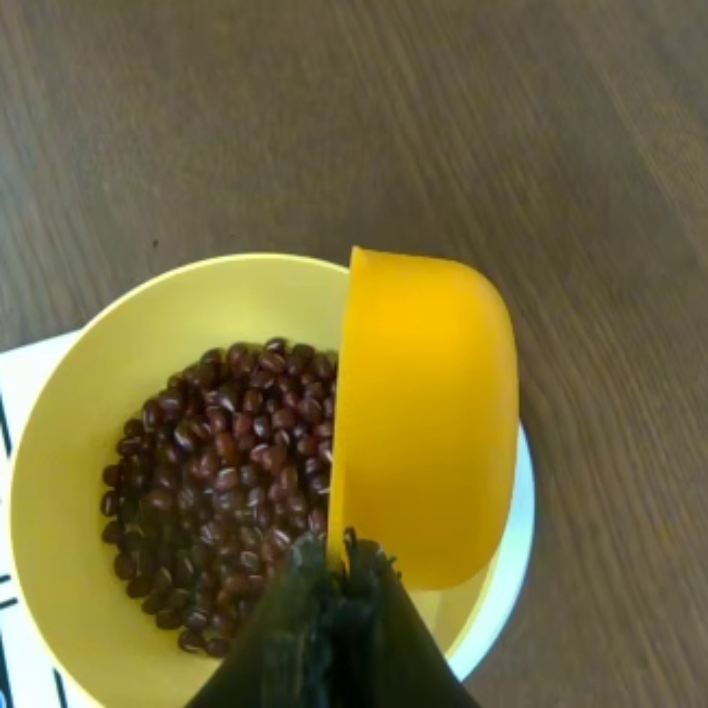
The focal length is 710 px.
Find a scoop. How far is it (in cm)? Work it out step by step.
Position in the image: (428, 359)
Opposite edges: (413, 587), (438, 262)
Size in pixels = sqrt((438 - 413)**2 + (587 - 262)**2) = 326 px
Physical size ~ 5.6 cm
Distance from the camera = focal length * physical size / size in pixels = 710 * 5.6 / 326 = 12.2 cm
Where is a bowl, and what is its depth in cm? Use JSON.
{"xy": [246, 296], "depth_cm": 20.3}
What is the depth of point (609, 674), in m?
0.238
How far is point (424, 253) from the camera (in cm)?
29.0
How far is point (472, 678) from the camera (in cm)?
23.5
